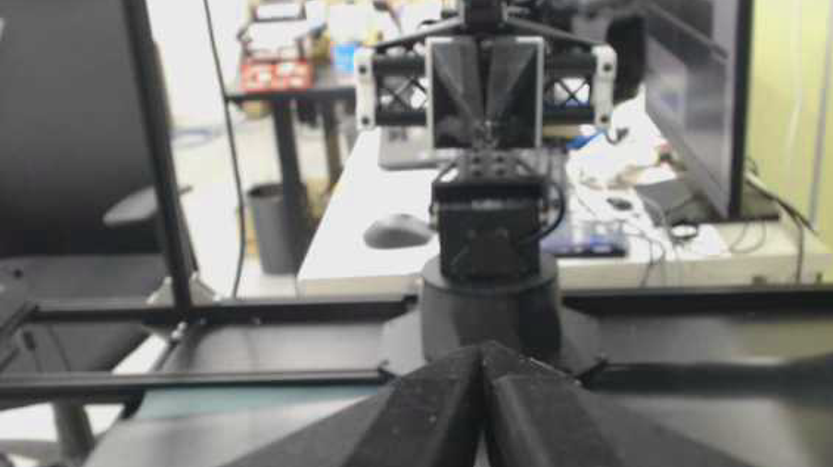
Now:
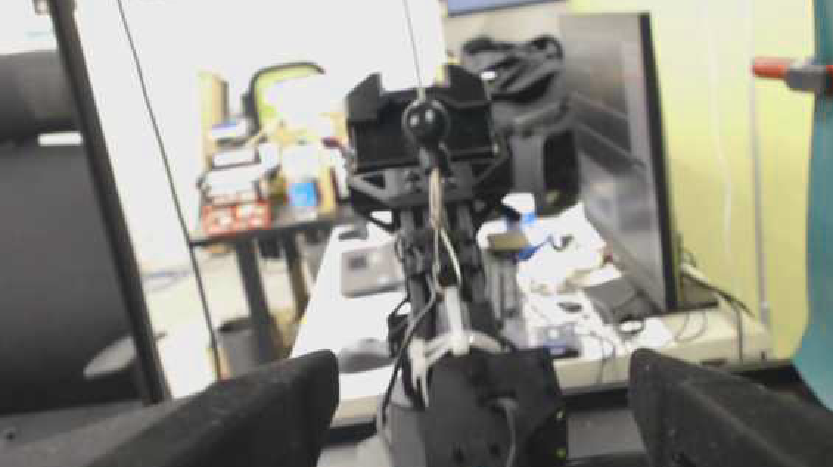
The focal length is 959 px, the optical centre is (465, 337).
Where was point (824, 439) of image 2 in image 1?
on the gripper
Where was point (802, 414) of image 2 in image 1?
on the gripper
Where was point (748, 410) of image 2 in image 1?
on the gripper
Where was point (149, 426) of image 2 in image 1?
on the gripper
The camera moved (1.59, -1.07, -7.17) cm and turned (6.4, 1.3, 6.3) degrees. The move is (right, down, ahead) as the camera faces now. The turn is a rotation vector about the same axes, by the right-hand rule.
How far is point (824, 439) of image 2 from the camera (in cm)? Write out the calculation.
In image 1: it moves with the camera, so can't triangulate
Estimated depth: about 10.1 cm
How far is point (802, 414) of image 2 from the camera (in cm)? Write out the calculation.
In image 1: it moves with the camera, so can't triangulate
Estimated depth: about 11.0 cm
